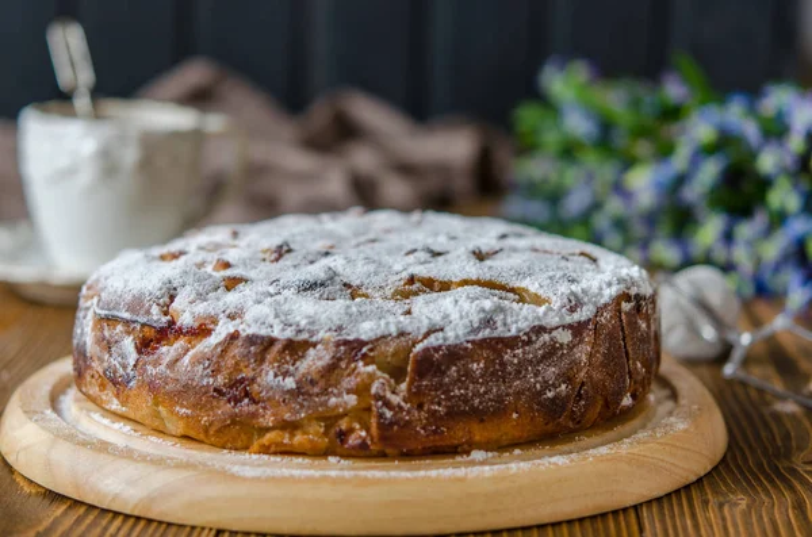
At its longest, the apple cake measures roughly 20 centimetres.
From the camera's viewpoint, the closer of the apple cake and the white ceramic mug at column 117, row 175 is the apple cake.
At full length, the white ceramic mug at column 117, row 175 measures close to 12 centimetres.
